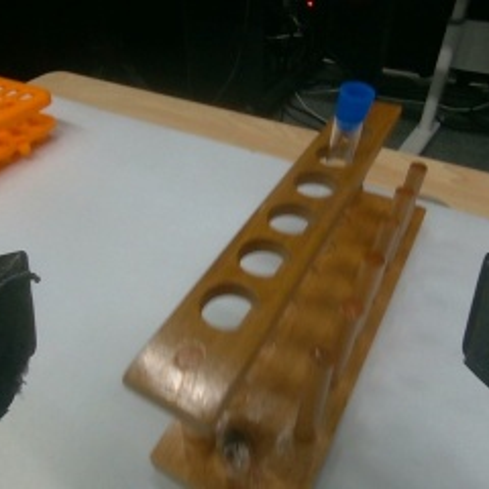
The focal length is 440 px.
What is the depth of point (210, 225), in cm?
33.8
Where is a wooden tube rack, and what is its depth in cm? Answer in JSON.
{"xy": [329, 280], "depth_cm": 26.8}
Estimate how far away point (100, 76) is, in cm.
159.9
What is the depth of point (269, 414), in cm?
20.8
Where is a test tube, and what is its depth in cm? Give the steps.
Position in the image: (355, 100)
Opposite edges: (336, 166), (360, 82)
Apparent size = √((360 − 336)² + (166 − 82)²) = 87 px
Physical size ≈ 4.3 cm
Distance = focal length × physical size / apparent size = 440 × 4.3 / 87 = 21.7 cm
